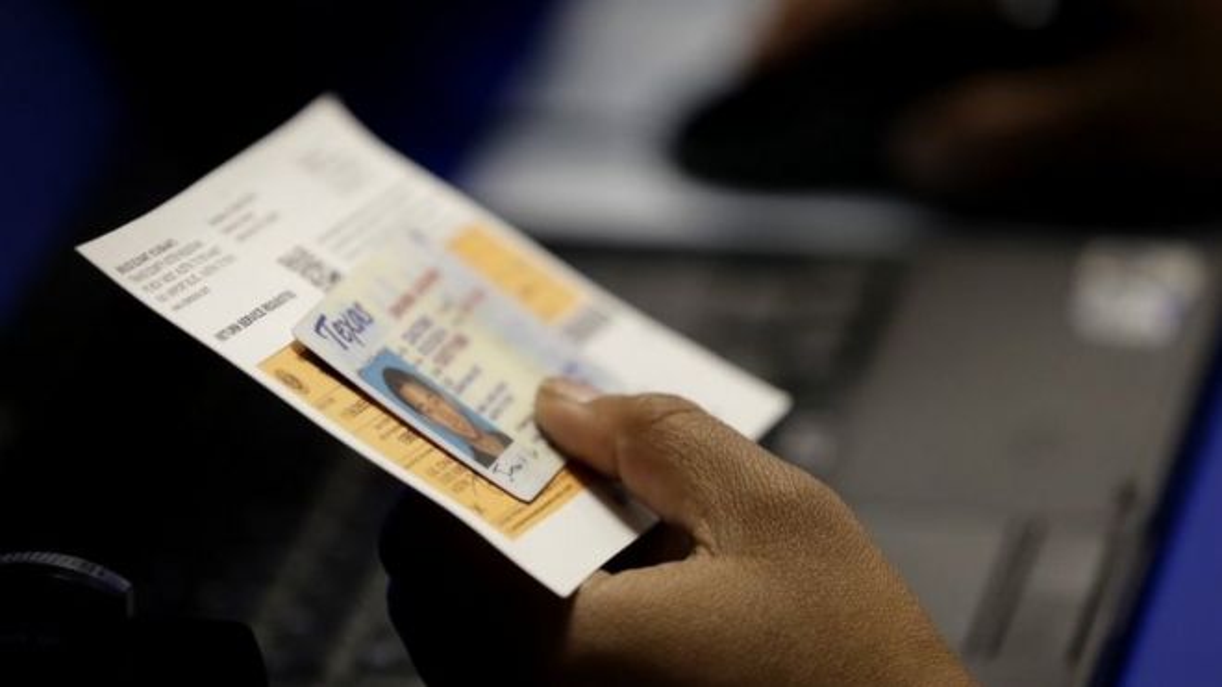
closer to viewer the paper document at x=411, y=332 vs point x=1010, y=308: the paper document at x=411, y=332
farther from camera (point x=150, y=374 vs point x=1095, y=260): point x=1095, y=260
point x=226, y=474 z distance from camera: 51.8 cm
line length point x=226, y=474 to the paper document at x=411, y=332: 6.8 cm
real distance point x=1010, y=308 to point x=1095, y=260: 3.4 cm
